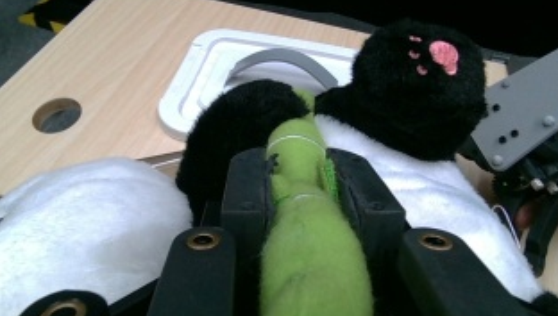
Distance from camera: which is greater, the spot at 430,300 or the spot at 515,118?
[A] the spot at 515,118 [B] the spot at 430,300
[A] the spot at 515,118
Range to the spot at 224,257?
[A] 31.8 centimetres [B] 6.7 centimetres [C] 14.6 centimetres
[B] 6.7 centimetres
Checking: how far is the spot at 220,297 from my camera right now?
[A] 5.8 centimetres [B] 10.4 centimetres
[A] 5.8 centimetres
What depth does the camera see the spot at 31,16 at?
[A] 325.8 centimetres [B] 152.8 centimetres [C] 71.6 centimetres [D] 33.6 centimetres
[B] 152.8 centimetres
I want to know how far the spot at 396,213 is from the camera.
[A] 8.0 centimetres [B] 3.8 centimetres
[A] 8.0 centimetres
